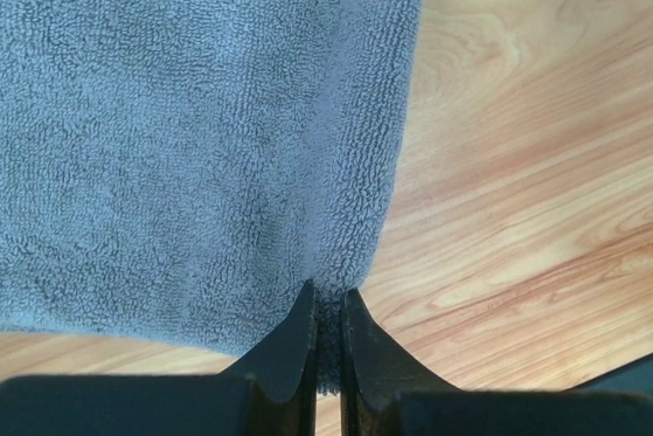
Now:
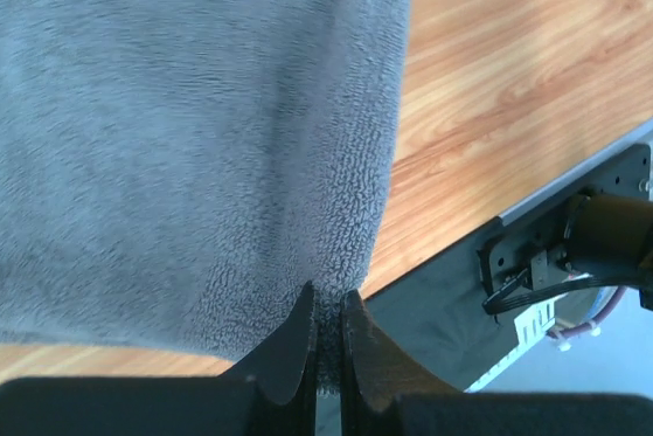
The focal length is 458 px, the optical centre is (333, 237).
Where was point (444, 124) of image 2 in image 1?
[630, 219]
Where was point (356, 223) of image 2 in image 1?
moved
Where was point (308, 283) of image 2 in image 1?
moved
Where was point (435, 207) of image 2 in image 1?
[610, 317]
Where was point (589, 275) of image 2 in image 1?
out of view
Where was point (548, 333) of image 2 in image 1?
out of view
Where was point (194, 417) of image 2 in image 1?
on the gripper
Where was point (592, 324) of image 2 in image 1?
out of view
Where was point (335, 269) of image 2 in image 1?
moved
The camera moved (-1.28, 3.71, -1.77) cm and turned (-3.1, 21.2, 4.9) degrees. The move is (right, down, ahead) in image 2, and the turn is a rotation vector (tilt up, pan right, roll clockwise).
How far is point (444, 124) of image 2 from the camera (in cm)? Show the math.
In image 1: (630, 219)
Lens distortion: small
Corrected for the turn = (630, 219) rotated by (3.1, -21.2, -4.9) degrees = (426, 183)
Disparity in y = 183 - 124 = 59 px
Pixels from centre = 183 - 237 = -54 px
Depth = (focal length × move down - pixels from centre × move ahead) / disparity = (458 × 3.71 - (-54) × (-1.77)) / 59 = (1699.18 - 95.58) / 59 = 1603.6 / 59 = 27.2 cm
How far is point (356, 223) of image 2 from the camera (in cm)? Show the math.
In image 1: it moved, so can't triangulate
Estimated depth ≈ 13.8 cm
